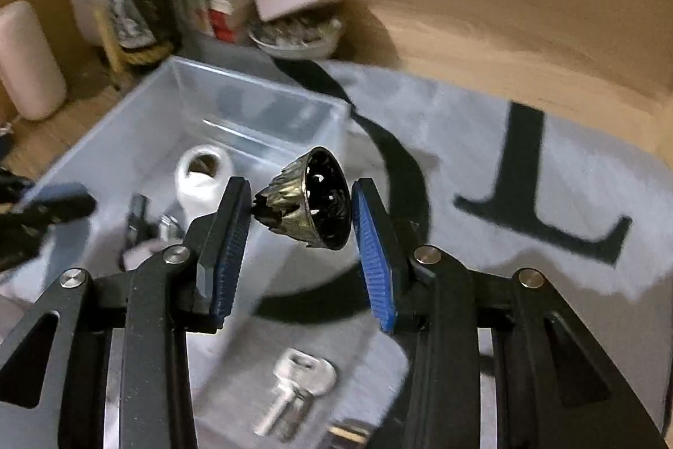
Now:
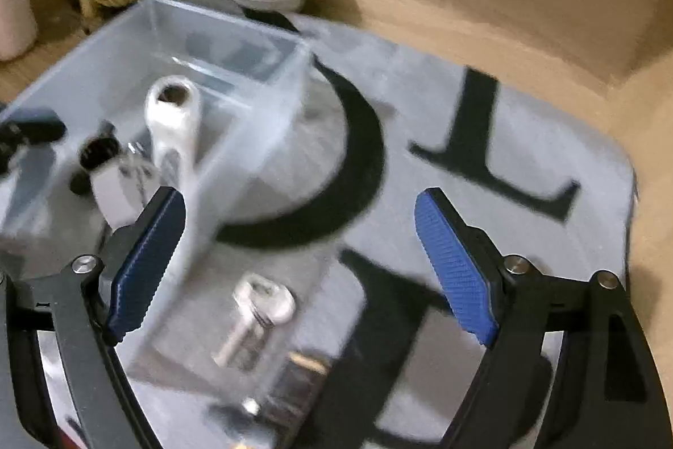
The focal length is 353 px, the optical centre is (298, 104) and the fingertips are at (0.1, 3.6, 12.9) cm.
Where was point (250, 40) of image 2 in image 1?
[283, 94]
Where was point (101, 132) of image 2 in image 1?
[133, 205]
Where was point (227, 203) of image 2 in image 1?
[267, 275]
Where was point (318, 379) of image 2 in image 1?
out of view
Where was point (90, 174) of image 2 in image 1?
[124, 251]
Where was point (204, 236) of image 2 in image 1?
[245, 311]
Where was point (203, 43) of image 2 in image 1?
[234, 102]
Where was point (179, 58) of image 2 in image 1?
[210, 120]
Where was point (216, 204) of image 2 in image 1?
[256, 276]
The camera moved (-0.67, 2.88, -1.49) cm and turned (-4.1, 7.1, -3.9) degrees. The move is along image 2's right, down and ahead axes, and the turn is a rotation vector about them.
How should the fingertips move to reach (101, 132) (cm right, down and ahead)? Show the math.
In image 1: (133, 205)
Lens distortion: too large to triangulate
Depth by eye ≈ 23.0 cm
Right of the camera ≈ -14.5 cm
Down from the camera ≈ 2.1 cm
From the fingertips = (right, down, depth) − fingertips = (-14.5, 2.1, 23.0) − (0.1, 3.6, 12.9) = (-14.6, -1.5, 10.1) cm
Would the fingertips close on that exact spot? no
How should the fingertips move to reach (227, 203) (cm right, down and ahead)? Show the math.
In image 1: (267, 275)
Lens distortion: too large to triangulate
Depth by eye ≈ 22.7 cm
Right of the camera ≈ -4.7 cm
Down from the camera ≈ 6.6 cm
From the fingertips = (right, down, depth) − fingertips = (-4.7, 6.6, 22.7) − (0.1, 3.6, 12.9) = (-4.8, 3.0, 9.8) cm
Would the fingertips close on that exact spot? no
